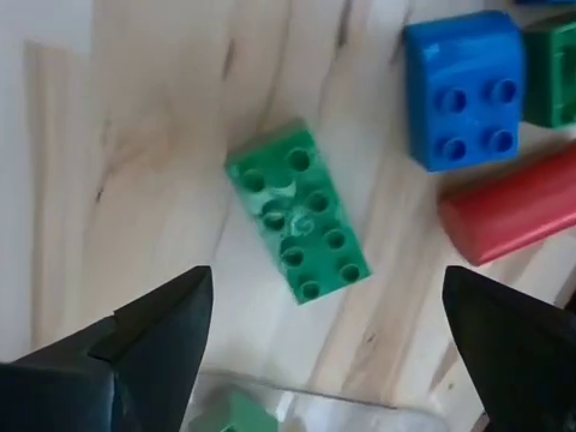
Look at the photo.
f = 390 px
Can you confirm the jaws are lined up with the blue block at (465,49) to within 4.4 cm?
No

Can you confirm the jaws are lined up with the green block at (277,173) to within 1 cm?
No

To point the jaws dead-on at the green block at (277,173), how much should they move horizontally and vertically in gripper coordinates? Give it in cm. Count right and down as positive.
-1.5, -2.4

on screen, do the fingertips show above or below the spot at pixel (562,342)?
Above

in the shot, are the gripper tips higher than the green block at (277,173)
No

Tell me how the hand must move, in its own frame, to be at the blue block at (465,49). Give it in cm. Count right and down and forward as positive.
4.4, -6.2, 3.6

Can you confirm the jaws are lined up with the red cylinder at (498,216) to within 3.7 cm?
No

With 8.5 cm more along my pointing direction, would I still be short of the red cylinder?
No

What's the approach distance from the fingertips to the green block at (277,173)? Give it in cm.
3.0

